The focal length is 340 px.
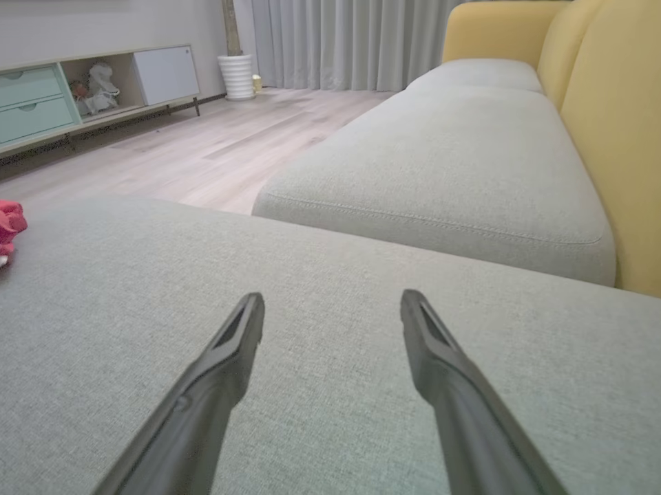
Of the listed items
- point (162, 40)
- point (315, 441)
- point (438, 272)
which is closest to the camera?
point (315, 441)

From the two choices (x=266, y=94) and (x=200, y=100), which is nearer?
(x=200, y=100)

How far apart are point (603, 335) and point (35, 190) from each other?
6.991ft

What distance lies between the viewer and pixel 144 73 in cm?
229.8

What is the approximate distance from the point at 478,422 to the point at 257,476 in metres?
0.137

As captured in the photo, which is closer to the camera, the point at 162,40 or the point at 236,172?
the point at 236,172

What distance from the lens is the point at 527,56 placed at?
2227 millimetres

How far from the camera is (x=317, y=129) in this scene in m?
2.331

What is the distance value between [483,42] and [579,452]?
2.760m

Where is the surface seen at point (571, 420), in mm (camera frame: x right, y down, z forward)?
(131, 94, 175)

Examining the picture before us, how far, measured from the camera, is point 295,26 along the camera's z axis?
142.81 inches

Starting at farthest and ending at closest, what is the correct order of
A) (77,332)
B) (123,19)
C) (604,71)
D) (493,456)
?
(123,19) > (604,71) > (77,332) > (493,456)

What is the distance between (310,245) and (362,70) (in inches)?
145.24

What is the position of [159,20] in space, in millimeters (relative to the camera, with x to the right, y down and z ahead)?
(-1337, -1778, 2725)

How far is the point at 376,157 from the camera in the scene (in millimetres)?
625

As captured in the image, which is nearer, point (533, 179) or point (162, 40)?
point (533, 179)

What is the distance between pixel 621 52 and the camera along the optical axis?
712 mm

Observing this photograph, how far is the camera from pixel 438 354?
0.081 m

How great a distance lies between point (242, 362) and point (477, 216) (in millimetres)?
458

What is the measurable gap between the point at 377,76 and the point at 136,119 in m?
2.282

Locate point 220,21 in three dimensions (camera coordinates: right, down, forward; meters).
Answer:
(-1.020, -2.098, 3.265)

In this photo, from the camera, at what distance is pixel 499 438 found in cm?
6.0

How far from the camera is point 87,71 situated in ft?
7.402
